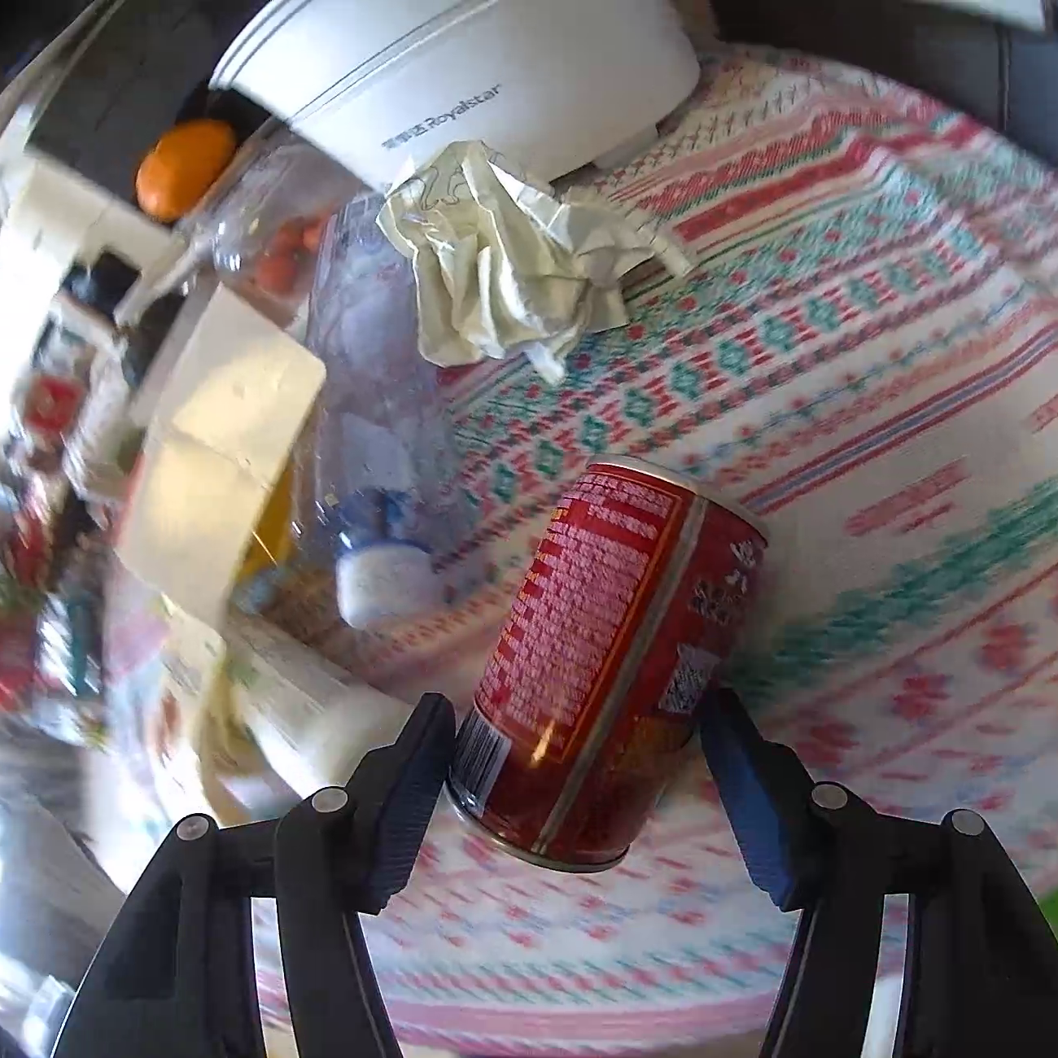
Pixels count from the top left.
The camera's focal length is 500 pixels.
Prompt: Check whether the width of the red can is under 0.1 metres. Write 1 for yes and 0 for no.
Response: 1

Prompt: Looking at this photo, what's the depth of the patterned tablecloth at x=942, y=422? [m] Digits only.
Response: 0.112

